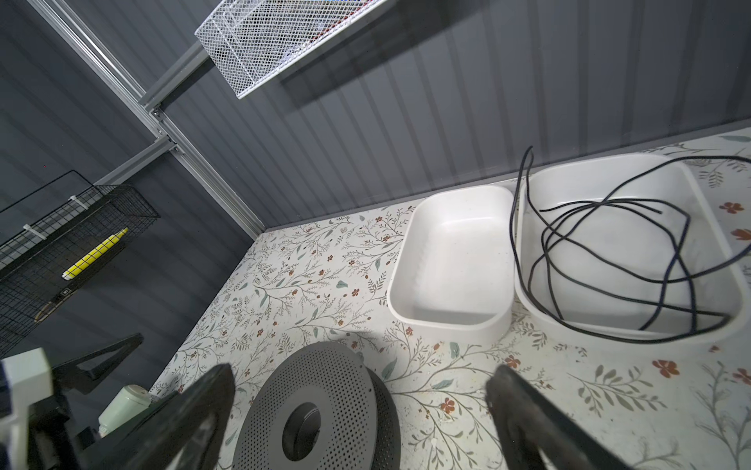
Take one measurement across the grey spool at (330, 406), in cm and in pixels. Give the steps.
True size: about 19.5 cm
Endpoints: (251, 406), (394, 406)
Apparent size = 394 - 251 = 143 px
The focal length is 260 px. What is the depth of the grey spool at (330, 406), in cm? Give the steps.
Distance from the camera = focal length * true size / apparent size = 260 * 19.5 / 143 = 35.5 cm
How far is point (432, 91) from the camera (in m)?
0.49
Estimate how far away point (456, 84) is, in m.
0.47
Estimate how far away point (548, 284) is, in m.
0.33
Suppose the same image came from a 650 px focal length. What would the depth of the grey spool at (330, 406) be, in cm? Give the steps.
Distance from the camera = focal length * true size / apparent size = 650 * 19.5 / 143 = 88.6 cm
